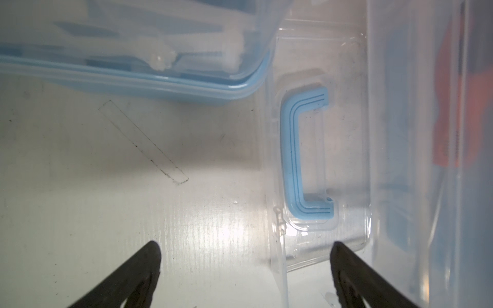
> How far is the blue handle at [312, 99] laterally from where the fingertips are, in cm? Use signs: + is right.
+7.3
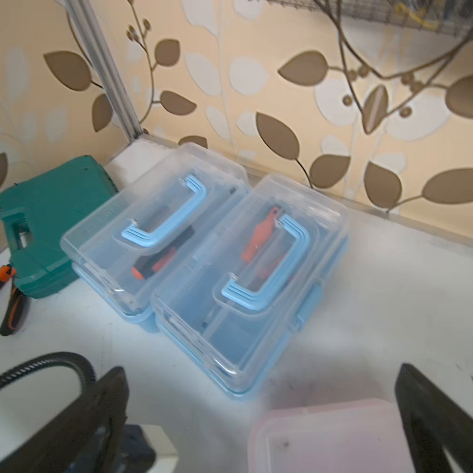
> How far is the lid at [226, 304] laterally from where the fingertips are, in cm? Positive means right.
-3.1
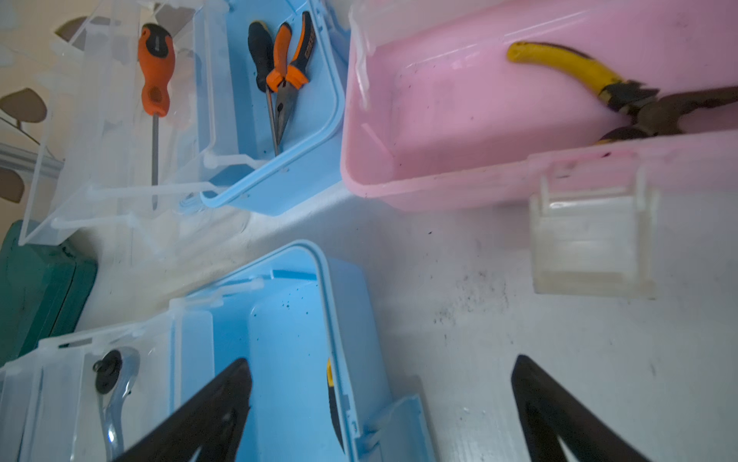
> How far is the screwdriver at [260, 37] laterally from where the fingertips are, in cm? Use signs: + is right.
-13.6
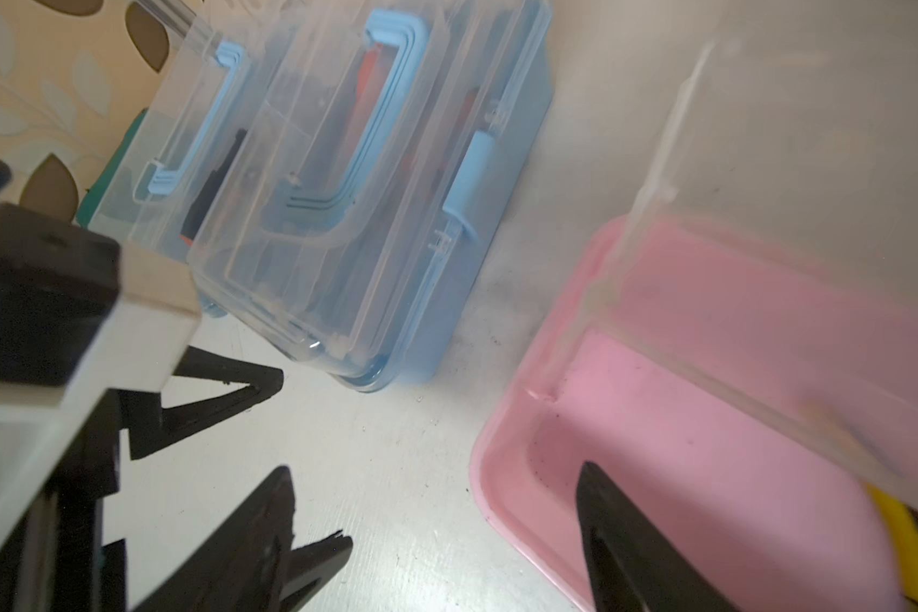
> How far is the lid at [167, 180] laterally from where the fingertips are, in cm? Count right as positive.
-20.0
